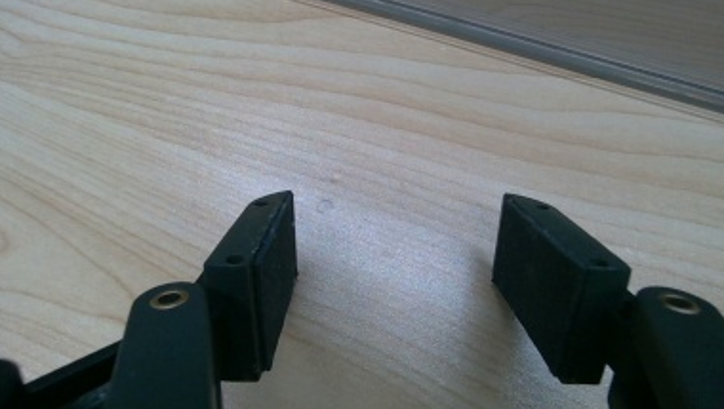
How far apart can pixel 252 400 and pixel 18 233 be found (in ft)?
0.275

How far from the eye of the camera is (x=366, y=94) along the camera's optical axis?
143mm

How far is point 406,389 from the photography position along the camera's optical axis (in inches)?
3.84

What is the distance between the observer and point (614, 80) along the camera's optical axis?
14.7 centimetres

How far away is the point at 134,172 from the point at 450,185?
0.097 m

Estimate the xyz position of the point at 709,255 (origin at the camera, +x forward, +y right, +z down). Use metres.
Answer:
(0.114, 0.097, 0.014)

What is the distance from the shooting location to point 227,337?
69 millimetres

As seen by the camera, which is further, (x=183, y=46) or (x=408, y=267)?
(x=183, y=46)

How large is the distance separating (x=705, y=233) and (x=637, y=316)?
0.082 m

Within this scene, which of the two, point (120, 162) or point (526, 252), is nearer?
point (526, 252)

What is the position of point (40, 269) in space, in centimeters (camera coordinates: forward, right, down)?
(11.2, -8.7, 1.8)

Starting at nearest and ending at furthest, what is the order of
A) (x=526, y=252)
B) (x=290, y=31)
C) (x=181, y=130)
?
1. (x=526, y=252)
2. (x=181, y=130)
3. (x=290, y=31)

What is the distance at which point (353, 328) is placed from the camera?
0.342 ft

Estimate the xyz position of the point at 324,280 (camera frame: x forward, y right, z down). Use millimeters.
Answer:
(111, -10, 20)

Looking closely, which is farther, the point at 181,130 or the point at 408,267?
the point at 181,130

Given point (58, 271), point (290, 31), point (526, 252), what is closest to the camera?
point (526, 252)

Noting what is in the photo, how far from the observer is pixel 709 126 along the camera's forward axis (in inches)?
5.38

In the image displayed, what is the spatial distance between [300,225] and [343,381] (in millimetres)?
44

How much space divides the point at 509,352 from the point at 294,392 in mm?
53

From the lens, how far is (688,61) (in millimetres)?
152

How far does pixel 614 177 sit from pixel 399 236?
0.070 meters

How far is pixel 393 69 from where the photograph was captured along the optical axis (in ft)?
0.489

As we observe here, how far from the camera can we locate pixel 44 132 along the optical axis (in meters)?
0.135
